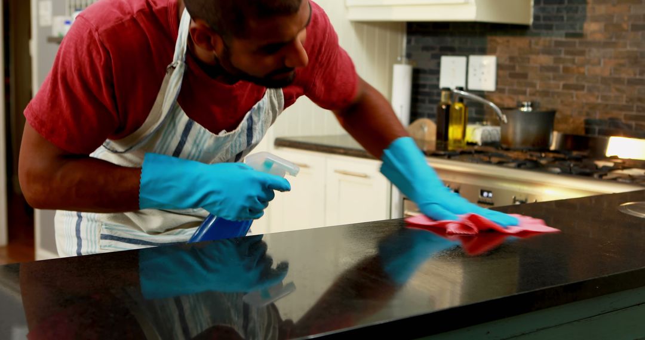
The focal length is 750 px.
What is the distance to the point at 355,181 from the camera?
3133 mm

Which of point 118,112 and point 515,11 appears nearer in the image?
point 118,112

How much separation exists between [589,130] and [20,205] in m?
4.81

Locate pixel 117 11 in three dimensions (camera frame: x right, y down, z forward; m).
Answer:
(-0.37, -0.29, 1.37)

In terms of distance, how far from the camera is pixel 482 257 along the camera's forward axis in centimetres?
114

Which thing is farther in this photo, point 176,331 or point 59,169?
point 59,169

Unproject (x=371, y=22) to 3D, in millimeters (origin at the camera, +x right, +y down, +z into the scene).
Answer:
(241, -730, 3699)

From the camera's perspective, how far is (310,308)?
0.88m

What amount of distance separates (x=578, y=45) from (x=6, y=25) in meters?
5.06

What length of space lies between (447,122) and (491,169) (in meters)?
0.71

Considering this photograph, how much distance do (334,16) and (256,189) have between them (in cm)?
230

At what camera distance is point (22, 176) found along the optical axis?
4.41ft

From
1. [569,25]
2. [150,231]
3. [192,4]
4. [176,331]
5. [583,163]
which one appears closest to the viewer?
[176,331]

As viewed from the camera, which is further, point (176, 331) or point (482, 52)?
point (482, 52)

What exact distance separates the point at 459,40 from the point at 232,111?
227cm

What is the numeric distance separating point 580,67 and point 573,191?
88cm

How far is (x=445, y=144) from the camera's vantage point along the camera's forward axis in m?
3.28

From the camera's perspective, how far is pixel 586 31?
312 centimetres

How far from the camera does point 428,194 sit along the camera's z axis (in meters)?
1.53

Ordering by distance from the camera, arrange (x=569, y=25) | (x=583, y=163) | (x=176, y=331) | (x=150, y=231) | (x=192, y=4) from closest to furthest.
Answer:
1. (x=176, y=331)
2. (x=192, y=4)
3. (x=150, y=231)
4. (x=583, y=163)
5. (x=569, y=25)

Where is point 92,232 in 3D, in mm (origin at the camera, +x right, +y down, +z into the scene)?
(-500, 137, 1626)

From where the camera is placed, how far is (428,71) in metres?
3.76

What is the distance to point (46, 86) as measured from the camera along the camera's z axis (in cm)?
133
